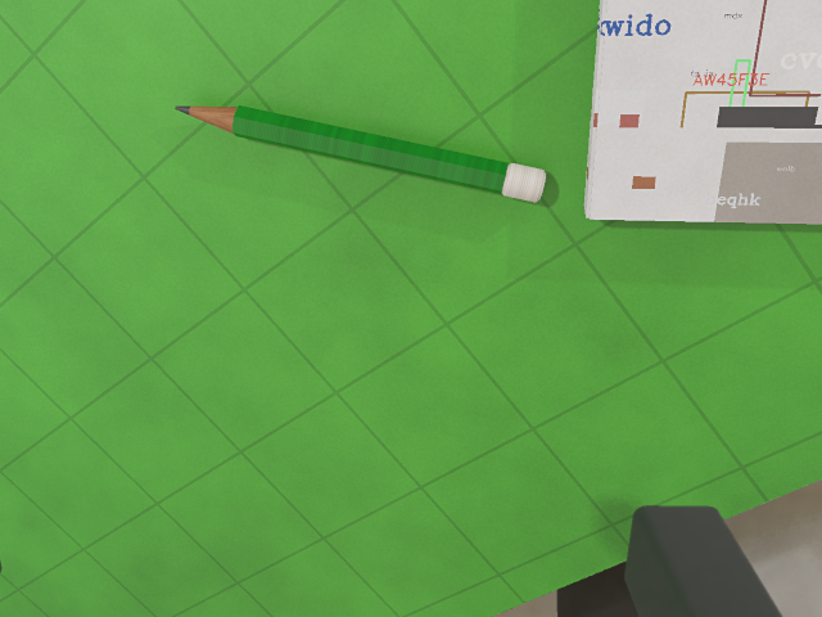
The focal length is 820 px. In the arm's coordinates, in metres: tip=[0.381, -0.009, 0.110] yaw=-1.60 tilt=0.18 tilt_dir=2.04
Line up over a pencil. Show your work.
Pencil: pixel (375, 151)
Spot straight below the gripper: (441, 162)
Gap right in the picture ≈ -0.019 m
Gap up in the picture ≈ 0.002 m
Picture right, in the arm's axes = (cos(yaw), sin(yaw)) = (cos(-1.60), sin(-1.60)) = (-0.029, -1.000)
Picture up, in the arm's axes = (-sin(yaw), cos(yaw)) = (1.000, -0.029)
Move = gap right * picture right + gap up * picture up = -0.019 * (-0.029, -1.000) + 0.002 * (1.000, -0.029) = (0.003, 0.019) m
Goal = tip + move = (0.381, -0.009) + (0.003, 0.019) = (0.384, 0.010) m
Distance to move = sqrt(0.003^2 + 0.019^2) = 0.019 m
Lined up before moving (within 0.02 m)? 0.019 < 0.02, so yes
